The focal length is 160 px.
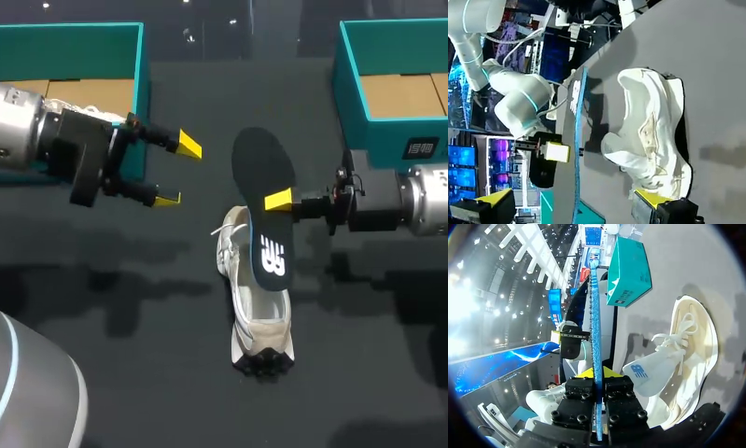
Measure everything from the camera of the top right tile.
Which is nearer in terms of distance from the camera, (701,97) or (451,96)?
(701,97)

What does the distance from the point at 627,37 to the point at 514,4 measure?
20.957 ft

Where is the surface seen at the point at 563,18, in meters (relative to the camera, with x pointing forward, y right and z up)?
(1.568, -0.336, 1.038)

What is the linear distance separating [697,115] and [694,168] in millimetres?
93

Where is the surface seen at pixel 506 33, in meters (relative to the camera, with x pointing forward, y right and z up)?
(2.045, -1.345, 1.274)

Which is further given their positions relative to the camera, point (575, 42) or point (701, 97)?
point (575, 42)

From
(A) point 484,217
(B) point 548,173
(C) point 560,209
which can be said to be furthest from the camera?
(B) point 548,173

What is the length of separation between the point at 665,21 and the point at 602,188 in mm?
517

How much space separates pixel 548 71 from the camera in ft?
8.079

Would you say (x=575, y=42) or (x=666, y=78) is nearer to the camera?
(x=666, y=78)

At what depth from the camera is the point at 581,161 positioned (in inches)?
25.21

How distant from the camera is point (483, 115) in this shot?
2.057 meters

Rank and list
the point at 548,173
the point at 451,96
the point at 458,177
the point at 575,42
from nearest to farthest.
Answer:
the point at 548,173 < the point at 451,96 < the point at 575,42 < the point at 458,177

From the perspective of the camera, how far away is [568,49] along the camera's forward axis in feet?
8.722

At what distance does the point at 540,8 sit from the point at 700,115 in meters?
6.418

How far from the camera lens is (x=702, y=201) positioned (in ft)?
0.682

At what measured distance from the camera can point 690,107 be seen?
0.272m

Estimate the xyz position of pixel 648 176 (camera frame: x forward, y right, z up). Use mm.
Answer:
(223, 79, -94)

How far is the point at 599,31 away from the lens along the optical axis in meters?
2.233

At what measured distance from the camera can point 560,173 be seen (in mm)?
220

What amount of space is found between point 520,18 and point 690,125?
255.18 inches

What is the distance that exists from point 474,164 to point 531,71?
4903 mm

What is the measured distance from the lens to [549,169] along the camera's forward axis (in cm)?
29.5
